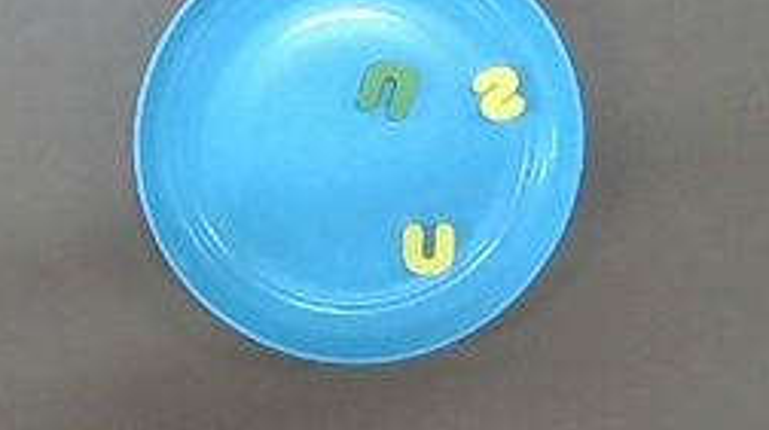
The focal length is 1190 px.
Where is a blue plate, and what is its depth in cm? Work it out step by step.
Location: (358, 105)
Edges: (135, 141), (584, 141)
Span in the image = 584 - 135 = 449 px
True span ≈ 19.7 cm
Depth = focal length * true span / span in the image = 1190 * 19.7 / 449 = 52.2 cm
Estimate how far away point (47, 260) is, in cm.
55.1
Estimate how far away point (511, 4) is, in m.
0.513
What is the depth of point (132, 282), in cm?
55.4
